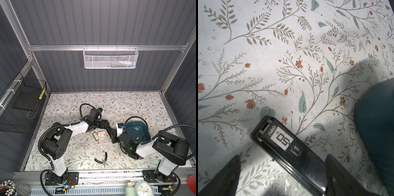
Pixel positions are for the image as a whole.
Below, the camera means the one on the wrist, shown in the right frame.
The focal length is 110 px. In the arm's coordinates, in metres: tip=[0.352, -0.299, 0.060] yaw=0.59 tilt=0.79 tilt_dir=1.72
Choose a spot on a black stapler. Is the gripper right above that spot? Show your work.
Black stapler: pixel (288, 142)
Spot straight below the gripper: (266, 150)
Offset right in the image ≈ 0.014 m
Offset up in the image ≈ 0.012 m
Image right, in the arm's axes = (cos(yaw), sin(yaw)) = (cos(0.59), sin(0.59)) = (0.831, 0.556)
Image up, in the arm's axes = (-sin(yaw), cos(yaw)) = (-0.556, 0.831)
Move = offset right × image right + offset up × image up = 0.014 × (0.831, 0.556) + 0.012 × (-0.556, 0.831) = (0.005, 0.018) m
Goal = tip + move = (0.352, -0.299) + (0.005, 0.018) = (0.357, -0.281) m
Distance to move = √(0.005² + 0.018²) = 0.019 m
Lined up (within 0.02 m)? 0.019 < 0.02, so yes
